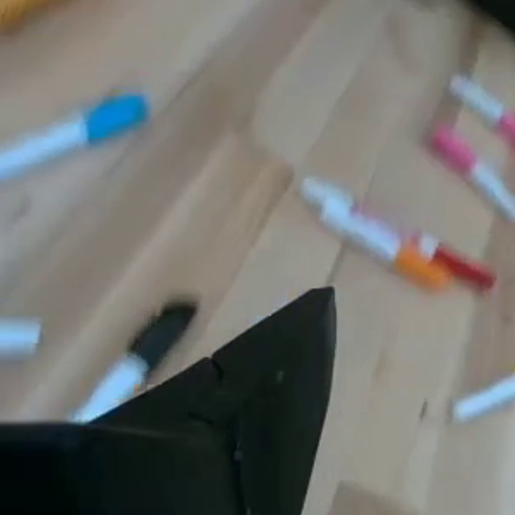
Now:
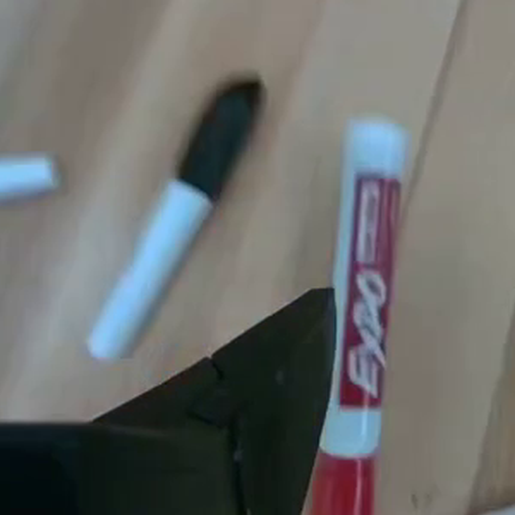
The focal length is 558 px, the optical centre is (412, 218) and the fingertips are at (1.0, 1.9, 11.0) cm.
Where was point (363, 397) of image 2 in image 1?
out of view
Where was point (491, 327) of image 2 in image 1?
[321, 499]
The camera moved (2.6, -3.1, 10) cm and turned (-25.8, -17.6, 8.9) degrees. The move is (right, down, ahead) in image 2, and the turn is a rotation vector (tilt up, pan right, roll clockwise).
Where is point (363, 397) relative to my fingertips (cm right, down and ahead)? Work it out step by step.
Same point in image 1: out of view, so can't triangulate
Depth ≈ 14.9 cm
Right of the camera = (x − centre x) × depth ÷ focal length = (363 − 412) × 14.9 ÷ 558 = -1.3 cm
Down from the camera = (y − centre y) × depth ÷ focal length = (397 − 218) × 14.9 ÷ 558 = 4.8 cm
From the fingertips = (right, down, depth) − fingertips = (-1.3, 4.8, 14.9) − (1.0, 1.9, 11.0) = (-2.3, 2.9, 3.9) cm
Between the fingers? no
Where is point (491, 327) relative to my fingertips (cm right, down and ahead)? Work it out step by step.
Same point in image 1: (321, 499)
Lens distortion: small
Corrected for the turn = (321, 499) rotated by (25.8, 17.6, -8.9) degrees = (518, 224)
Shift in y = 224 − 327 = -103 px
Pixels from centre = 224 − 218 = 6 px
Depth = (focal length × move down − pixels from centre × move ahead) ÷ shift = (558 × (-3.1) − 6 × 10) ÷ (-103) = (-1729.8 − 60) ÷ (-103) = -1789.8 ÷ (-103) = 17.4 cm
Right of the camera = (x − centre x) × depth ÷ focal length = (491 − 412) × 17.4 ÷ 558 = 2.5 cm
Down from the camera = (y − centre y) × depth ÷ focal length = (327 − 218) × 17.4 ÷ 558 = 3.4 cm
From the fingertips = (right, down, depth) − fingertips = (2.5, 3.4, 17.4) − (1.0, 1.9, 11.0) = (1.5, 1.5, 6.4) cm
Between the fingers? no
